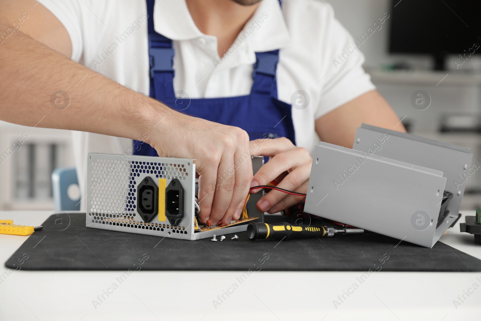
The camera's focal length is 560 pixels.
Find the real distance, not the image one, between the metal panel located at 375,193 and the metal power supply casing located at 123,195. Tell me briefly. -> Straight line: 30.7 cm.
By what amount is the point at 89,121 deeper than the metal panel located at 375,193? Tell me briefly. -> Looks like 10.2 cm.
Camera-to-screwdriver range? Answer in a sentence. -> I'd estimate 67.2 cm.
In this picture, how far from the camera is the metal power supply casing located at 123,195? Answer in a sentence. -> It's 69.7 cm away.
